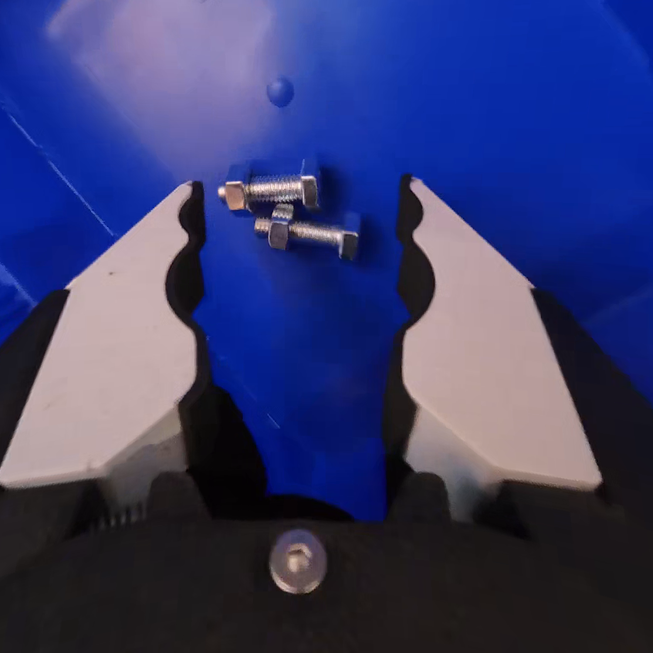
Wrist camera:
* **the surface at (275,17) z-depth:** 5.6 in
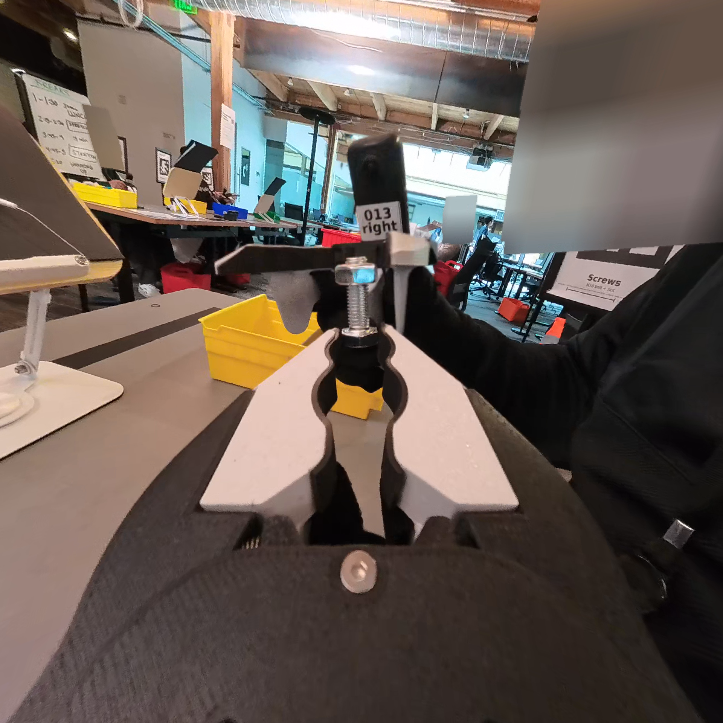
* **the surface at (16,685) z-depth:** 7.0 in
